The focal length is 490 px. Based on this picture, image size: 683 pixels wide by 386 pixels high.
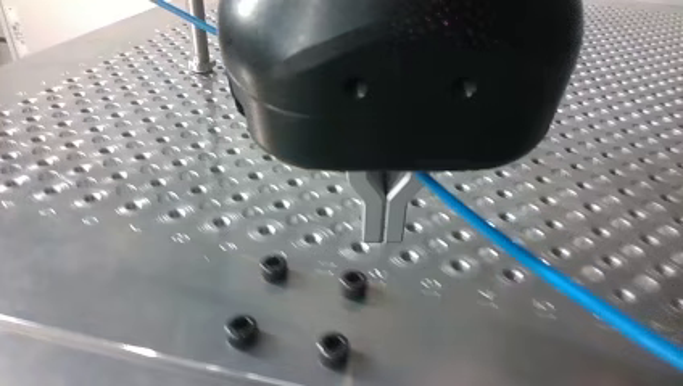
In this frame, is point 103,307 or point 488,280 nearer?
point 103,307

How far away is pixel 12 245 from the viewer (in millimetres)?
188

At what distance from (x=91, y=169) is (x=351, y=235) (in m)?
0.133

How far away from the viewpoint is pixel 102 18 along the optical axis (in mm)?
1359

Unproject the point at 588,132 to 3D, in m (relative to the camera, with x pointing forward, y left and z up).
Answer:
(0.305, -0.150, 0.047)

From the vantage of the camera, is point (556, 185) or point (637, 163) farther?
point (637, 163)

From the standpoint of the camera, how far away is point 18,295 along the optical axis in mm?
167

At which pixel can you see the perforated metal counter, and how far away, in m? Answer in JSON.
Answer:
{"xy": [97, 161], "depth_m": 0.243}

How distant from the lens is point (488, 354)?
157mm

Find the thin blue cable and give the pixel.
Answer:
[521,253]

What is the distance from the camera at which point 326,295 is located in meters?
0.175

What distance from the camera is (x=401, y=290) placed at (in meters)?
0.179

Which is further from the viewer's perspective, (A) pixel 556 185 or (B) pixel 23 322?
(A) pixel 556 185

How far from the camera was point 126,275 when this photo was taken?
7.00 inches

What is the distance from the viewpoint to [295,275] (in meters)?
0.183

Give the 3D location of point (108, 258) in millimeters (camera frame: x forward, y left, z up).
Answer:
(185, 90, -19)

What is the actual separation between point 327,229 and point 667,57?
0.421 metres

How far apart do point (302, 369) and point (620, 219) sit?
0.541ft

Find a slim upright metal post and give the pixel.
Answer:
[198,37]

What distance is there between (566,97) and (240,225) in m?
0.264
